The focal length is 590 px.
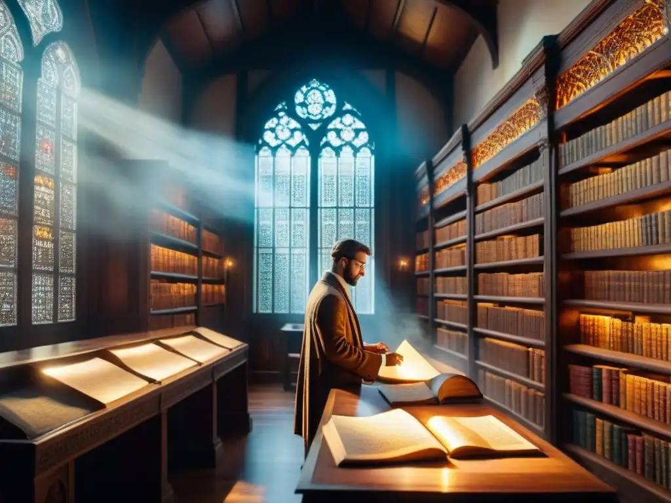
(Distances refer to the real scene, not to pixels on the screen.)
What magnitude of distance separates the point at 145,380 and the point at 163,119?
595 centimetres

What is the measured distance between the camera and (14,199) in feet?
16.4

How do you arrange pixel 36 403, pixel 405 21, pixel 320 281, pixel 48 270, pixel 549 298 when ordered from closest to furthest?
pixel 36 403, pixel 320 281, pixel 549 298, pixel 48 270, pixel 405 21

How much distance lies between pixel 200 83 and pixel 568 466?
8990 millimetres

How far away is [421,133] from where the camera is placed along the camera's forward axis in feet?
30.9

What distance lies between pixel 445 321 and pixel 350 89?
4320 mm

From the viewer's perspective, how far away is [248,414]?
19.1 ft

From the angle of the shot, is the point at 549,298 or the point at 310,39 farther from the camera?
the point at 310,39

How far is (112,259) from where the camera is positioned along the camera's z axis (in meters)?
5.82

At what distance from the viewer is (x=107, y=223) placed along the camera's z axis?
5.86m

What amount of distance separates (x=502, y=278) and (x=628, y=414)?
6.65 ft

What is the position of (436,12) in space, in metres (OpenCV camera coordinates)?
(1.35, -3.21, 7.87)

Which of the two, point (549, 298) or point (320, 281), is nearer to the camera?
point (320, 281)

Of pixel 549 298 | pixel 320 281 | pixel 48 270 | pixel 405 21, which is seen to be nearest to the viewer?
pixel 320 281

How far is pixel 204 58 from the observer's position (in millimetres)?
9180

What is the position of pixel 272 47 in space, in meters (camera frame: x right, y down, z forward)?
(-1.01, -3.29, 9.44)

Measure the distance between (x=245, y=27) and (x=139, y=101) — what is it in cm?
252

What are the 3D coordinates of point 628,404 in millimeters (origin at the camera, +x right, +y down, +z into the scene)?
(1742, 909, 3480)

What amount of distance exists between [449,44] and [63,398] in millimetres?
7409

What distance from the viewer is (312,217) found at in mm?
9508

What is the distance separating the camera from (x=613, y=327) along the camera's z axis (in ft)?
12.1

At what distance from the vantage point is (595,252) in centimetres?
373

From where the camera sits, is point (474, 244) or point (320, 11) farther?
point (320, 11)
